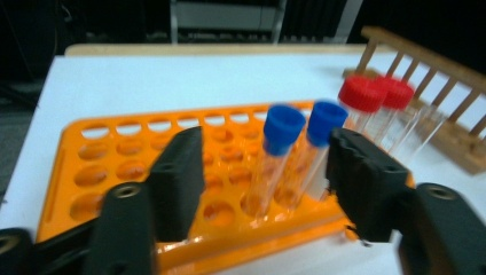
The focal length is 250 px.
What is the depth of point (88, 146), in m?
0.17
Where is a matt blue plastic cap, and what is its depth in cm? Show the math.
Pixel: (285, 119)
Edges: (268, 152), (291, 106)
Size in pixels = √((291 - 268)² + (152 - 106)²) = 51 px
Physical size ≈ 2.3 cm
Distance from the camera = focal length · physical size / size in pixels = 250 · 2.3 / 51 = 11.3 cm
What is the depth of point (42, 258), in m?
0.06
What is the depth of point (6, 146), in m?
0.98
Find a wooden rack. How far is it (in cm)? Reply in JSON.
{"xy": [460, 142], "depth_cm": 30.4}
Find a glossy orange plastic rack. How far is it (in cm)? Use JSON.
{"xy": [110, 148], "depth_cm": 17.0}
